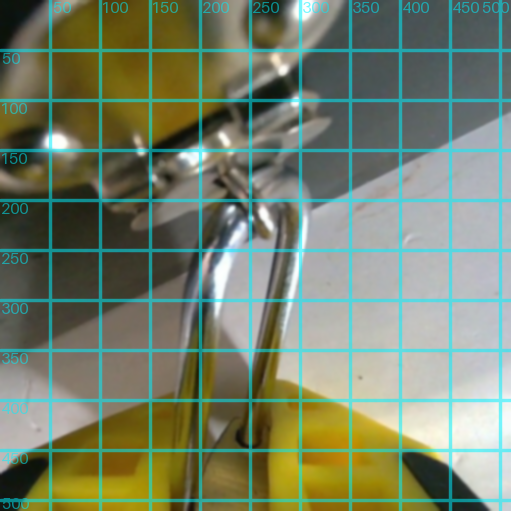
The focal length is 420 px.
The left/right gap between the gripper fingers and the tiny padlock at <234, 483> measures 0.2 centimetres to the right.
